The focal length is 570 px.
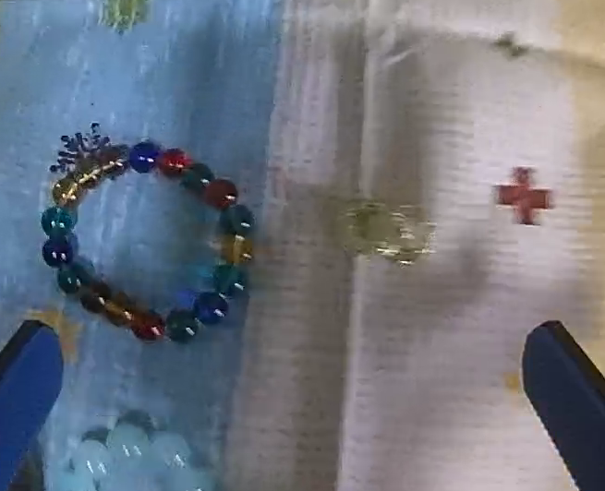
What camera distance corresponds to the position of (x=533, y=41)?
0.617 feet

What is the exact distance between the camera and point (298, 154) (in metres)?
0.175

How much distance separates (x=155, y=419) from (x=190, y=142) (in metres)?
0.086

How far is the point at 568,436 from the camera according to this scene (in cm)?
9.3

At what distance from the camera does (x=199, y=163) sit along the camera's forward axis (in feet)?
0.569

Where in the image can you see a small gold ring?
(384, 224)

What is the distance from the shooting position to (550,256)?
16.6 centimetres

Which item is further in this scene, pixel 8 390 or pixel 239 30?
pixel 239 30

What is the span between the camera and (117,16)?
0.618ft

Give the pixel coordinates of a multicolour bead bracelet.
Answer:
(223, 239)

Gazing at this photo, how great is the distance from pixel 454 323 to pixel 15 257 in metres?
0.136

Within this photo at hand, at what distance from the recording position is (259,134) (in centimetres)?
17.6

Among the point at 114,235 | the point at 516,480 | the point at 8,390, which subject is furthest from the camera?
the point at 114,235

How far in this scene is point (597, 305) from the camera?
0.530 feet

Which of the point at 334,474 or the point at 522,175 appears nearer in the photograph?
the point at 334,474

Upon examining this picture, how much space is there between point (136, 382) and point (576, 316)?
133 mm

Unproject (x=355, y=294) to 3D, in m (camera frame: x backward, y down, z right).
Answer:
(-0.163, 0.014, 0.015)

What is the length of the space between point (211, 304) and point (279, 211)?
0.034 m

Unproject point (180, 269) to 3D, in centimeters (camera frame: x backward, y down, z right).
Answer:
(-16.5, 0.7, -3.6)
